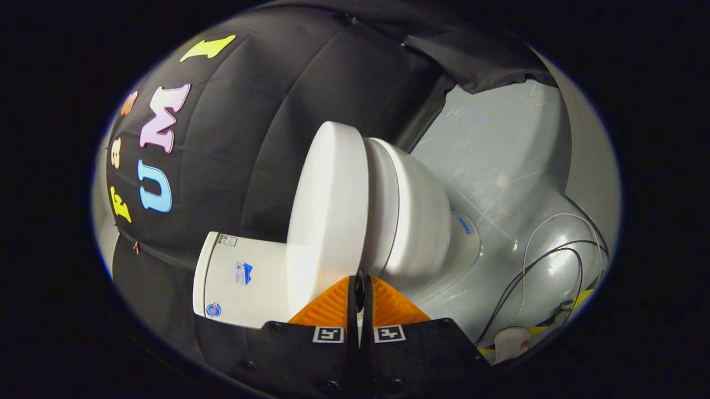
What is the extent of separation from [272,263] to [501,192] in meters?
0.72

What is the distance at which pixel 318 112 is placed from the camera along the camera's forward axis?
560 millimetres

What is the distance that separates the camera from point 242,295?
0.36 metres

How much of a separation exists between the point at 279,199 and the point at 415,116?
27.96 inches

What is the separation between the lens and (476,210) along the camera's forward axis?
1.457 feet

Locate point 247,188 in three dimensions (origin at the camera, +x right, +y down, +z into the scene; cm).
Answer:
(-46.5, -9.0, 65.3)

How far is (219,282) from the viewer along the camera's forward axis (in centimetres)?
34.8

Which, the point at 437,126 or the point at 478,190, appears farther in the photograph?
the point at 437,126

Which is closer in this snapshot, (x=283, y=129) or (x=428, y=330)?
(x=428, y=330)

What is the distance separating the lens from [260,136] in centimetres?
55.0

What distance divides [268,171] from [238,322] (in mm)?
616

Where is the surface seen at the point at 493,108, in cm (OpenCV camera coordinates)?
(47.6, -39.9, 40.8)

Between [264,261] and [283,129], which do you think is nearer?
[264,261]

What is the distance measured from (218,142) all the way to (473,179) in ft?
2.96

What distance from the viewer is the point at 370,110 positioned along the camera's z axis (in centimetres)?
60.2

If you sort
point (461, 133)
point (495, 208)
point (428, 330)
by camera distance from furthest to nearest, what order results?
1. point (461, 133)
2. point (495, 208)
3. point (428, 330)

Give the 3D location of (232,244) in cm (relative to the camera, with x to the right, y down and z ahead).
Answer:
(-41.8, 14.3, 48.2)

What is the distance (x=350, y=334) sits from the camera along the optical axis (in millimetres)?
69

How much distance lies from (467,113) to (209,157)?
101.5cm

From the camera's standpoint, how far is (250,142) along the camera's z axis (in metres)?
0.55

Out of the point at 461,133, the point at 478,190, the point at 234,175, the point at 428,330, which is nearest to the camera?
the point at 428,330

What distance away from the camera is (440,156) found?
60.1 centimetres

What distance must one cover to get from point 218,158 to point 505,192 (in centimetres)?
97.5
